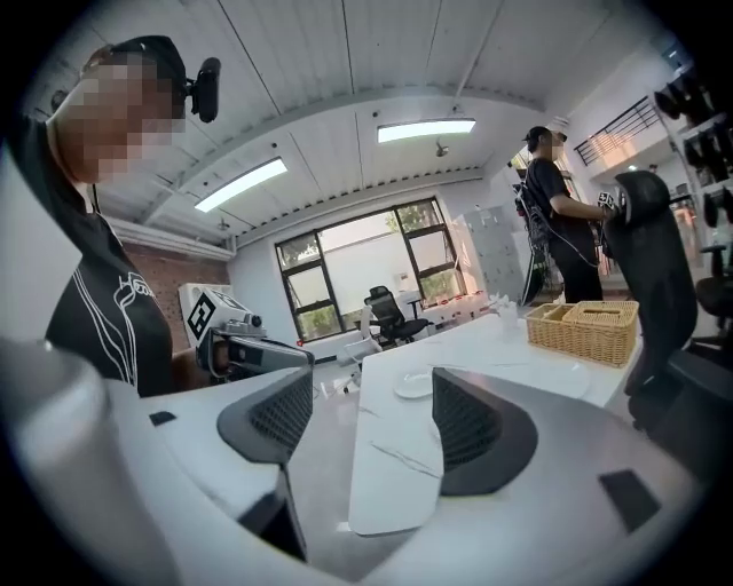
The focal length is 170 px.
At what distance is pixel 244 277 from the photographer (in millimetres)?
3225

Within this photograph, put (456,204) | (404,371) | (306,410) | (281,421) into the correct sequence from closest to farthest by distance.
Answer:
1. (281,421)
2. (306,410)
3. (404,371)
4. (456,204)

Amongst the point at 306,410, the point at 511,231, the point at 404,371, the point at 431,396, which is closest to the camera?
the point at 306,410

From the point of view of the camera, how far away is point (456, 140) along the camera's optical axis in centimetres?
217.9

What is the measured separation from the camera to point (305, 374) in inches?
3.92

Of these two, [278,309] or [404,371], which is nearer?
[404,371]

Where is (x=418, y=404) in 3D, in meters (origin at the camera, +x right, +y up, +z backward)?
(0.119, -0.290, -0.372)

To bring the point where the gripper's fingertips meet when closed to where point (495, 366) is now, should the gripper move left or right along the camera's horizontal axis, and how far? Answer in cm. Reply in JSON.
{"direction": "right", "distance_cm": 35.5}

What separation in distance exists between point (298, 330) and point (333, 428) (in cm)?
235.5

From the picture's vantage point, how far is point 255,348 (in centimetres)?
17.0

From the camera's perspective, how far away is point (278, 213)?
3014 millimetres

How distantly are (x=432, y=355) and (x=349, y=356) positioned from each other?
1386 millimetres

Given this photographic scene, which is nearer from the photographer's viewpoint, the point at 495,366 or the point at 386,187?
the point at 495,366

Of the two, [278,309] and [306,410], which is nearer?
[306,410]

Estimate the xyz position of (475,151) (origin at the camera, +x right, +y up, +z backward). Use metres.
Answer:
(2.041, 2.637, -2.533)

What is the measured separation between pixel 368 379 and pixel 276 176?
277.8cm

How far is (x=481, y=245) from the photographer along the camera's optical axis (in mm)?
2724

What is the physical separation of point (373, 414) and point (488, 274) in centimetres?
315.7

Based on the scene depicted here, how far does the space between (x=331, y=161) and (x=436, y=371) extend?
112.83 inches

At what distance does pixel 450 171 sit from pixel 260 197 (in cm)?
377.0

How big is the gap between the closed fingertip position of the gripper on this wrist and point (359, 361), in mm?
1896

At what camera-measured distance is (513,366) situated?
0.36m

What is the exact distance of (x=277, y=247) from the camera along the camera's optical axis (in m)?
3.52

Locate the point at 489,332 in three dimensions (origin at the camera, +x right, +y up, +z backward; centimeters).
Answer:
(48.5, -18.4, -61.3)

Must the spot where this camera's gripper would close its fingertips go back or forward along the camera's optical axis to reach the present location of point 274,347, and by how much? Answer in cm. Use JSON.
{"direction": "forward", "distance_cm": 7.2}

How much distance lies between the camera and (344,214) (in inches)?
130.29

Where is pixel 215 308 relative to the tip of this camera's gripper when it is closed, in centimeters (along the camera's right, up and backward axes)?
(-18.5, 2.7, -6.6)
